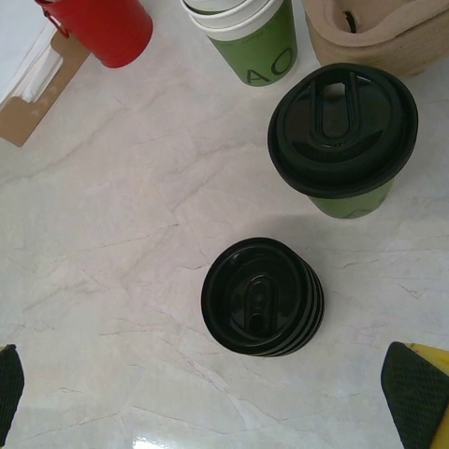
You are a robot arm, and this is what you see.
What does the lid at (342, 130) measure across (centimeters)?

~8.6 centimetres

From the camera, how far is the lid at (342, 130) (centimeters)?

~21.9 centimetres

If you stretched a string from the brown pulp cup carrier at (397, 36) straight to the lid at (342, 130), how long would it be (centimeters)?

~8.8 centimetres

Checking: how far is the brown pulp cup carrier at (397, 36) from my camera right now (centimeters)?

~24.5 centimetres

